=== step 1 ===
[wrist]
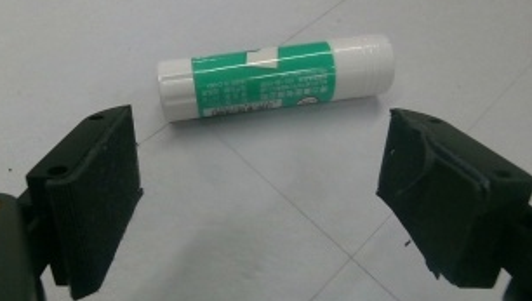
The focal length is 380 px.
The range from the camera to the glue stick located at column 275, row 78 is 154 millimetres.
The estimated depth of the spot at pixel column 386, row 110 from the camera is 172 millimetres.
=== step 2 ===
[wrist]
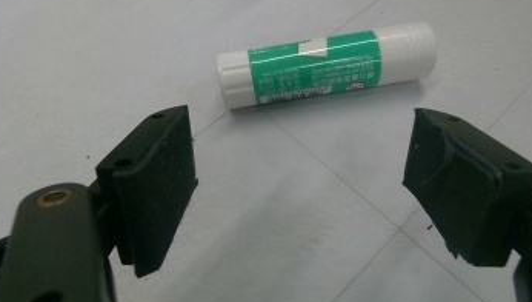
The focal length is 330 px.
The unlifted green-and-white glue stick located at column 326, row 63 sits 145 millimetres from the camera.
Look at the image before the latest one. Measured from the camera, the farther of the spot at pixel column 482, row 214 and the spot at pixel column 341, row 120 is the spot at pixel column 341, row 120.
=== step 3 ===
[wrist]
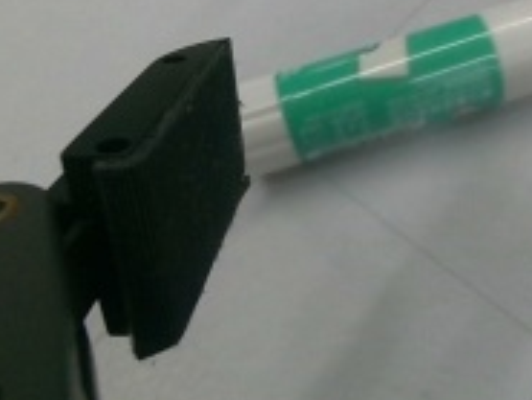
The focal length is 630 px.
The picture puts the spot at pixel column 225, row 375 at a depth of 162 millimetres.
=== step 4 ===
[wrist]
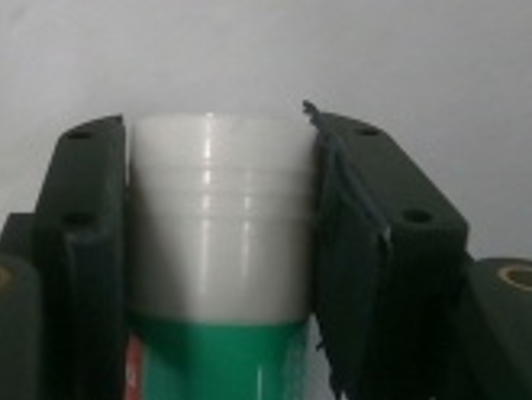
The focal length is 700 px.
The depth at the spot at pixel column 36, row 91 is 111 millimetres.
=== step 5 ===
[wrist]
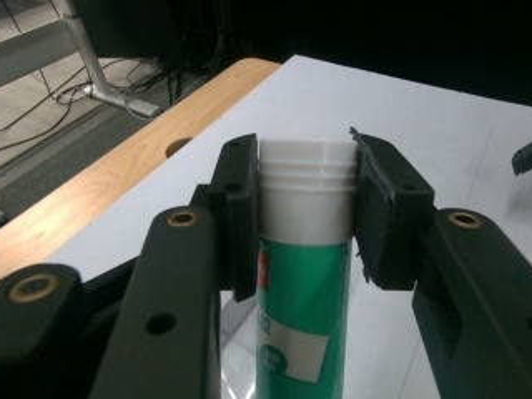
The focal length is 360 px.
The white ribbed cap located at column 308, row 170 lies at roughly 99 millimetres from the camera.
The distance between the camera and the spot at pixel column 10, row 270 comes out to 336 millimetres.
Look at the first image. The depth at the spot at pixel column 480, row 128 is 169 millimetres.
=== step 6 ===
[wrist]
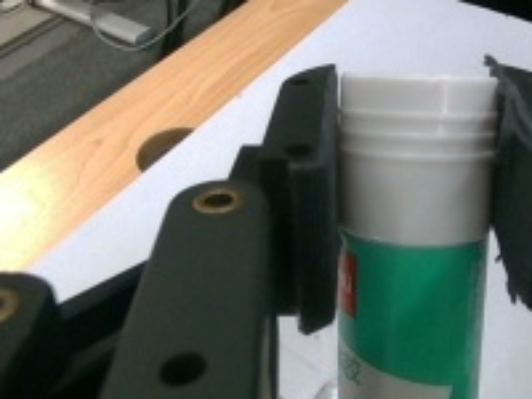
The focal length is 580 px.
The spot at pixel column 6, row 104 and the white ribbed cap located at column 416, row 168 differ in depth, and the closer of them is the white ribbed cap located at column 416, row 168.
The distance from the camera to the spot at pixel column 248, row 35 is 492 millimetres.
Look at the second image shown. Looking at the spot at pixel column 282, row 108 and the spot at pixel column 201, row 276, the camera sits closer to the spot at pixel column 201, row 276.
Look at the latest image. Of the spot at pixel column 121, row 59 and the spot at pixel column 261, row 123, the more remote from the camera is the spot at pixel column 121, row 59.
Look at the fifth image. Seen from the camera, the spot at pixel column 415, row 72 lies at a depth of 945 millimetres.
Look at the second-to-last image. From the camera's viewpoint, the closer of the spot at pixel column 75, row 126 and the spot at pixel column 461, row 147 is the spot at pixel column 461, row 147.
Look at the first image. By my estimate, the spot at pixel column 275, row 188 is 151 millimetres from the camera.
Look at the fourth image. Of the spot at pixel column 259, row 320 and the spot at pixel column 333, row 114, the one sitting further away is the spot at pixel column 333, row 114.
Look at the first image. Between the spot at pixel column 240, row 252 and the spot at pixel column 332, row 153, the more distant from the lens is the spot at pixel column 332, row 153.
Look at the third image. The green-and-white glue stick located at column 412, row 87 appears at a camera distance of 154 millimetres.
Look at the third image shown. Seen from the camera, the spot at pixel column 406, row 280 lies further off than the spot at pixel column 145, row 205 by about 76 millimetres.
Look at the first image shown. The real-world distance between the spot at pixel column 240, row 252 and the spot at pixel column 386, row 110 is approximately 90 millimetres.
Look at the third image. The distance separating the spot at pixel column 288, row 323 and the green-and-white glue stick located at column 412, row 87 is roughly 67 millimetres.
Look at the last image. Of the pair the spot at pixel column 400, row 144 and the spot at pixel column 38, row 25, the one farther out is the spot at pixel column 38, row 25.
